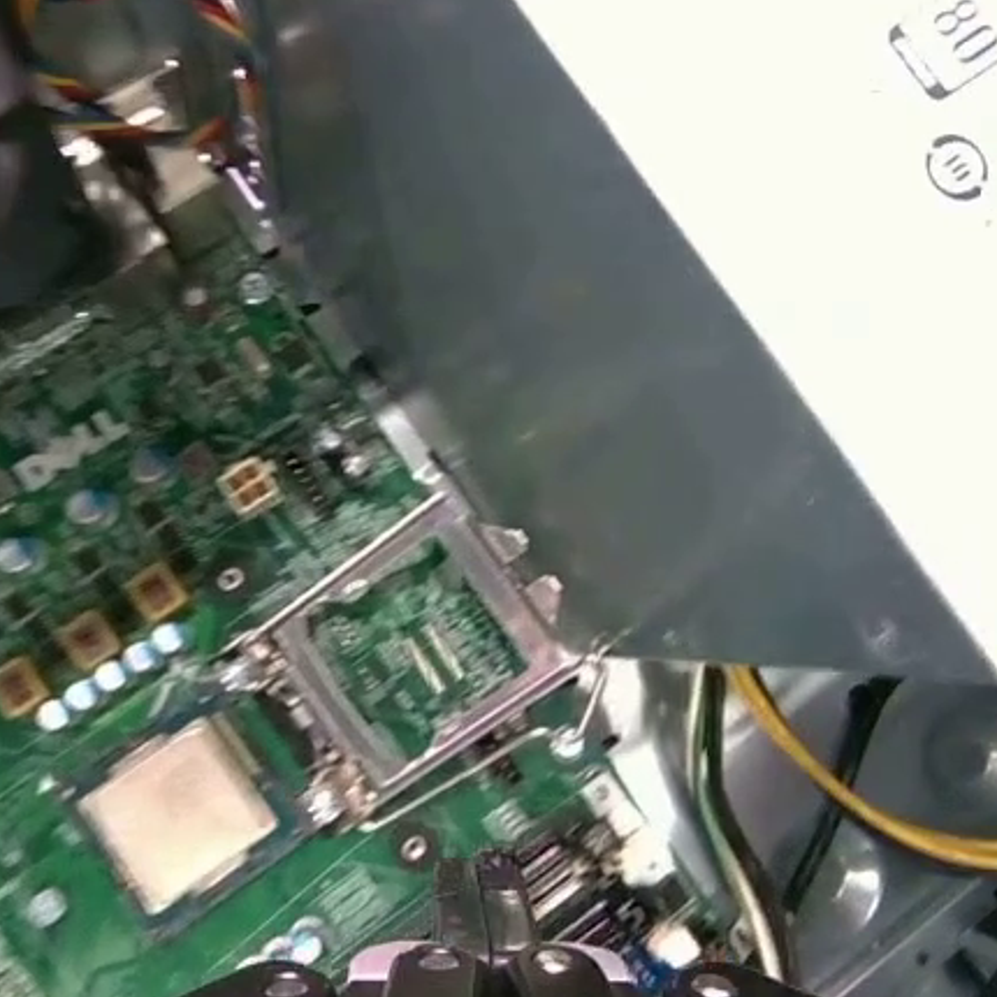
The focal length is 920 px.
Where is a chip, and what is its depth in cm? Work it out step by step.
Position in the image: (179, 814)
Edge pixels: (112, 857), (245, 772)
Size in pixels = √((245 − 112)² + (857 − 772)²) = 158 px
Actual size ≈ 3.4 cm
Distance from the camera = focal length × actual size ÷ size in pixels = 920 × 3.4 ÷ 158 = 19.8 cm
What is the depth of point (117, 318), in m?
0.220
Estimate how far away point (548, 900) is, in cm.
21.1
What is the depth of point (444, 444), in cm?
21.7
